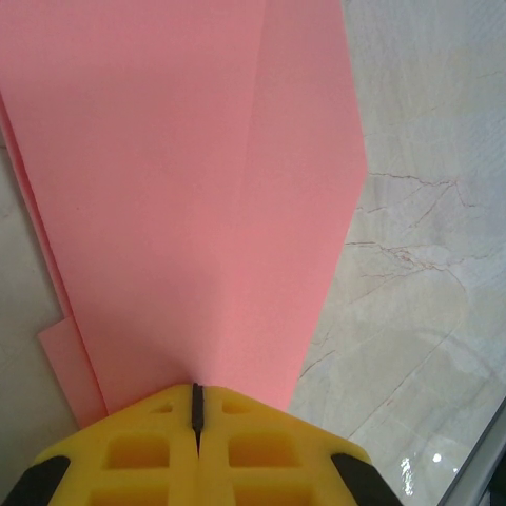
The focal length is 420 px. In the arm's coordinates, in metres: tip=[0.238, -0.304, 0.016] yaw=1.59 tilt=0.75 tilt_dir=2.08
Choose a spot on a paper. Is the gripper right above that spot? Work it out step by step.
Paper: pixel (179, 190)
Going straight down, the gripper lands at: (188, 405)
Error right in the image ≈ -0.002 m
Error up in the image ≈ 0.049 m
Image right, in the arm's axes = (cos(yaw), sin(yaw)) = (cos(1.59), sin(1.59)) = (-0.019, 1.000)
Image up, in the arm's axes = (-sin(yaw), cos(yaw)) = (-1.000, -0.019)
Move = error right × image right + error up × image up = -0.002 × (-0.019, 1.000) + 0.049 × (-1.000, -0.019) = (-0.049, -0.003) m
New position = tip + move = (0.238, -0.304) + (-0.049, -0.003) = (0.189, -0.307) m
Length of the move = √((-0.049)² + (-0.003)²) = 0.049 m
Lined up (within 0.02 m)? 0.049 ≥ 0.02, so no
